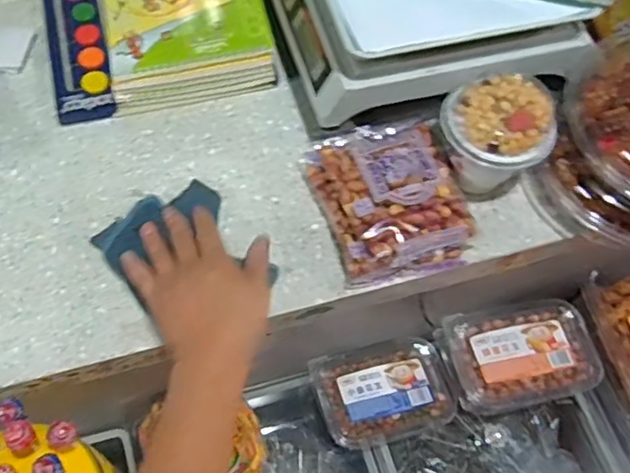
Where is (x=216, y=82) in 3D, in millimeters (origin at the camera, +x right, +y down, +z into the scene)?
(-105, -158, 638)

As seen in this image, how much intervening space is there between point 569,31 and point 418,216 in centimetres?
22.5

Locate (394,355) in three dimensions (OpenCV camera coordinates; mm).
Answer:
(100, 156, 796)

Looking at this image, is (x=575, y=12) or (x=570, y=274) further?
(x=570, y=274)

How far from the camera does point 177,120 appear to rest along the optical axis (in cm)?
62.7

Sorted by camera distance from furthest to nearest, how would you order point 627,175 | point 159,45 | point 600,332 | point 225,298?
point 600,332 → point 159,45 → point 627,175 → point 225,298

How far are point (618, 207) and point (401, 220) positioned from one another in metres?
0.189

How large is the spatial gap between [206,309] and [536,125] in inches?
12.61

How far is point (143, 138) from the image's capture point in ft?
2.009

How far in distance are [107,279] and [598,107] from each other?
0.459 m

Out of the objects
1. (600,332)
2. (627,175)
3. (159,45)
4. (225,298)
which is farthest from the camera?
(600,332)

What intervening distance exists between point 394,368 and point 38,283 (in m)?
0.454

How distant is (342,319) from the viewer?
0.797 metres

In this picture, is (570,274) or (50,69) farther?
(570,274)

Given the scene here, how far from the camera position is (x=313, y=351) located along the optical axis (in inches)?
30.52

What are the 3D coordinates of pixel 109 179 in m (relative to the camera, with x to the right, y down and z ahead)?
(-0.204, -0.056, 0.587)

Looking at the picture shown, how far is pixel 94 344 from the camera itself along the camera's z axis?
509mm

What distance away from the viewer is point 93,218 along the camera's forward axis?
56.4 cm

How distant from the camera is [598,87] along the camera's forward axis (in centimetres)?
57.0

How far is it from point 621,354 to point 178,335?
1.866 ft

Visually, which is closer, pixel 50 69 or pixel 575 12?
pixel 575 12

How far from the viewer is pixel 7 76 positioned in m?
0.632

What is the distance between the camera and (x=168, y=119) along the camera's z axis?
62.7 cm
